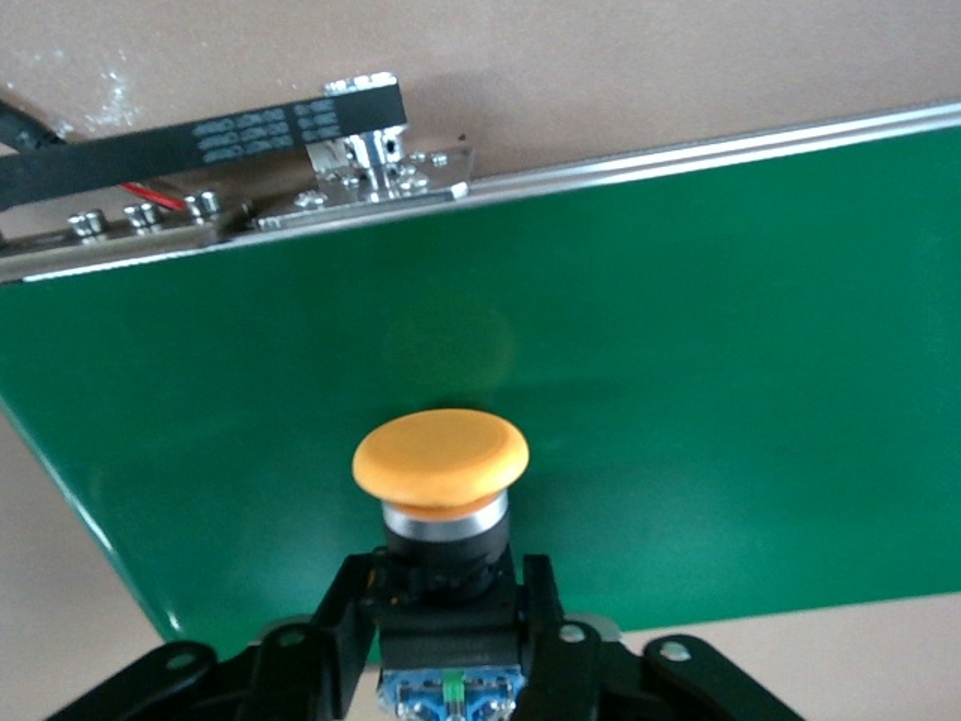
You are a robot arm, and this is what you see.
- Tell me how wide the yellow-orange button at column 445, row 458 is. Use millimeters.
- About 40mm
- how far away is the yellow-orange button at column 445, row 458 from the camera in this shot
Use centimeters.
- About 13.3cm
